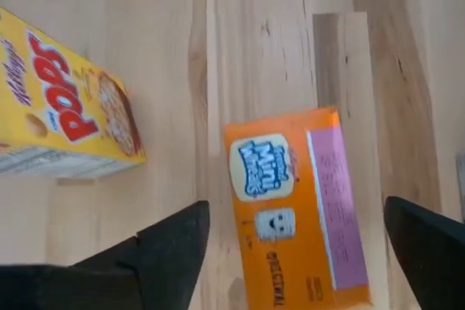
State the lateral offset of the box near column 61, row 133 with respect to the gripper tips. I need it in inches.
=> 4.7 to the left
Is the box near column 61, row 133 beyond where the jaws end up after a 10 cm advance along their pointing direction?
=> Nope.
